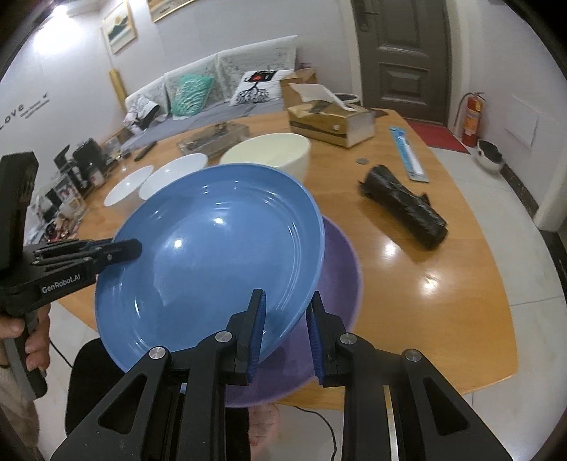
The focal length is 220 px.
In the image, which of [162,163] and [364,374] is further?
[162,163]

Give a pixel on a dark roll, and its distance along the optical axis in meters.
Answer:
[404, 209], 0.204 meters

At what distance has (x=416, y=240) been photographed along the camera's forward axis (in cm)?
20.8

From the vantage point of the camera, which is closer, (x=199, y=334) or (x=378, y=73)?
(x=199, y=334)

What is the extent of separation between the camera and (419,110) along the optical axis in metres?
1.456

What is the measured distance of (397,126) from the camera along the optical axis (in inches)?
16.43

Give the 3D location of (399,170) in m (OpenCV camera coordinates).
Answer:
(0.185, -0.114, 0.298)

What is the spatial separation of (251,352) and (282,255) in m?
0.088

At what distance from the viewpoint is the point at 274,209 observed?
0.178 m

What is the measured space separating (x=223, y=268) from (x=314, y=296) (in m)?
0.086

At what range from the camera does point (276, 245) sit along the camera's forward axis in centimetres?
16.3

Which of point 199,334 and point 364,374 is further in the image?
point 199,334

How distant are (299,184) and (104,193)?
70.1 cm

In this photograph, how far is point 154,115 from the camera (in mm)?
1552

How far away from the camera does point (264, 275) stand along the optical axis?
15.3 centimetres

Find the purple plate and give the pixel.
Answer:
[340,283]

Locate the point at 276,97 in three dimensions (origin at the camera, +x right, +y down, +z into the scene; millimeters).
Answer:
(-41, -923, 1183)

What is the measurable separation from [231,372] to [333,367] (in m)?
0.036

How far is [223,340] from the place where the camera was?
0.246 feet
